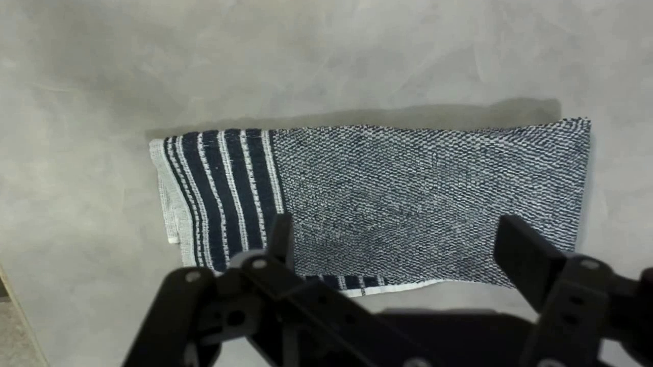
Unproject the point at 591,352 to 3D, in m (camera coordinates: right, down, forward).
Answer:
(0.052, 0.033, 0.073)

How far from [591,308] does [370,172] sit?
24.1cm

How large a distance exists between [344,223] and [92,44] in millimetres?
269

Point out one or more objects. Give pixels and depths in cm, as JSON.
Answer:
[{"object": "white hems", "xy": [171, 213], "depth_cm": 37.2}, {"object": "towel", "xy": [408, 194], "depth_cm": 33.2}]

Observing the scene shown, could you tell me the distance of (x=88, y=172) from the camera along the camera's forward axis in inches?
14.35

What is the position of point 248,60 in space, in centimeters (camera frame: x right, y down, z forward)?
(-6.8, -10.8, 32.4)

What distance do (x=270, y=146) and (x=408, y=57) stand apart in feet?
0.462

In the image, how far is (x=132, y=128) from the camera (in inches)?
13.69

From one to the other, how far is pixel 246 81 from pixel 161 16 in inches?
3.37

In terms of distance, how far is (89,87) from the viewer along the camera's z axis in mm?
336

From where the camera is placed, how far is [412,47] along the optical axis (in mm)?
317

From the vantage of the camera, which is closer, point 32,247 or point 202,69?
point 202,69

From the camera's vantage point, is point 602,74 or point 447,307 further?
point 447,307

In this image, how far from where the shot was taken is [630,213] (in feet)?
1.199

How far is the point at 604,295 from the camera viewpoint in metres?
0.096

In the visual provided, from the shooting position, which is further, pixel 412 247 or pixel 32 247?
pixel 32 247

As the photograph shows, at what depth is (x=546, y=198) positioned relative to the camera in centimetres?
33.1

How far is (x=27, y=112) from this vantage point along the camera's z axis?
34.5 centimetres
